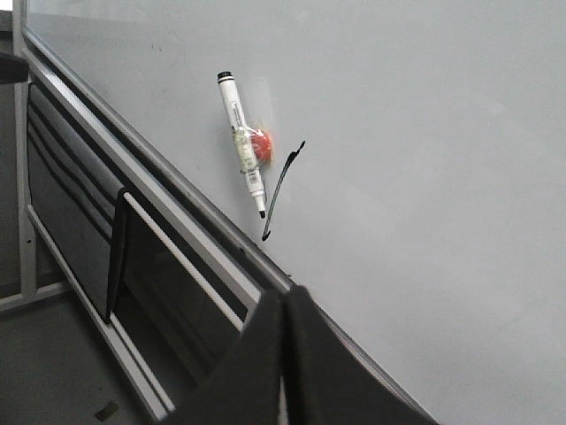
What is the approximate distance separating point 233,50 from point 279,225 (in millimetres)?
168

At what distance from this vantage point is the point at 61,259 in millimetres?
899

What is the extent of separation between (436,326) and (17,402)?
1.089 metres

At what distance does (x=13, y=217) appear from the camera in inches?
41.27

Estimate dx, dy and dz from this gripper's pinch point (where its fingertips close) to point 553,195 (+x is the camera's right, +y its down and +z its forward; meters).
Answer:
(0.146, -0.036, 0.123)

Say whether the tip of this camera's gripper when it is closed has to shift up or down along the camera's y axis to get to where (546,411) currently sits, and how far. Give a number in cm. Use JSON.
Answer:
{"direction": "down", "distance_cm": 9.4}

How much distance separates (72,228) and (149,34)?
45.7 centimetres

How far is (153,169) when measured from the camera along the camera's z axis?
1.843 feet

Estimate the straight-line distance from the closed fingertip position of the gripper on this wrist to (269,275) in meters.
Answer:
0.311

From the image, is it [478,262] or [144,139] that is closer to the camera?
[478,262]

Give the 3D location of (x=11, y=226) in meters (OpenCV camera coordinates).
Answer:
(-0.667, 0.056, 1.061)

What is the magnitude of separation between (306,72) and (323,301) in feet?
0.640

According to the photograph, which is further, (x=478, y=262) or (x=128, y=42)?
(x=128, y=42)

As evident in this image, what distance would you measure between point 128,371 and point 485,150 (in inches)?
26.61

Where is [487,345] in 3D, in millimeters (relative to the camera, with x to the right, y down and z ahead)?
(130, 92, 283)

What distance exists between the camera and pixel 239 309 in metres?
0.487

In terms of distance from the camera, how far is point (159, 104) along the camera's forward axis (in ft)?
1.683

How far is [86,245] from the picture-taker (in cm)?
77.0

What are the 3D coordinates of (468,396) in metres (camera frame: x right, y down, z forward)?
(0.125, 0.132, 0.300)

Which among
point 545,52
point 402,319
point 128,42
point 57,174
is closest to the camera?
point 545,52

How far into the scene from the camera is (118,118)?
59.2cm

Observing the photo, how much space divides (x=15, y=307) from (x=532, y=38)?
4.475 ft

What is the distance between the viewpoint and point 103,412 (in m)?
1.056

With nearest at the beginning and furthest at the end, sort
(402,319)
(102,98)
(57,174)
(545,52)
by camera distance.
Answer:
(545,52) → (402,319) → (102,98) → (57,174)

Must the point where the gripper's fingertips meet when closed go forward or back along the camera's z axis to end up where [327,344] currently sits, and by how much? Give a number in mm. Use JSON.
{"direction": "back", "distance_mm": 35}

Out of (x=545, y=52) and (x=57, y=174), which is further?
(x=57, y=174)

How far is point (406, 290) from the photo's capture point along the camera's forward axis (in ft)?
1.045
